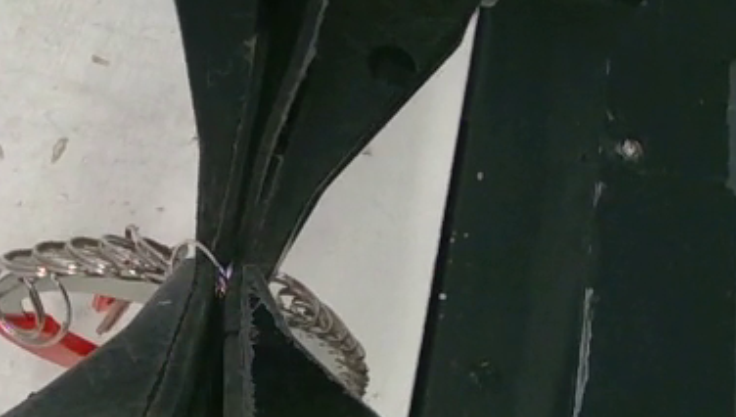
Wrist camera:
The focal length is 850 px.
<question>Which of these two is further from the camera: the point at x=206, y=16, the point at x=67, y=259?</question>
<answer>point at x=67, y=259</answer>
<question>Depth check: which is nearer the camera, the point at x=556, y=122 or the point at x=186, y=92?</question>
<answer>point at x=186, y=92</answer>
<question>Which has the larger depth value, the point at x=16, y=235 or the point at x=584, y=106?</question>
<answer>point at x=584, y=106</answer>
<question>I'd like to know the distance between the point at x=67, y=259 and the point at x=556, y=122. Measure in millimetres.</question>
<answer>227</answer>
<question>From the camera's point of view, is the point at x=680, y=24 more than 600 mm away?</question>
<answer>no</answer>
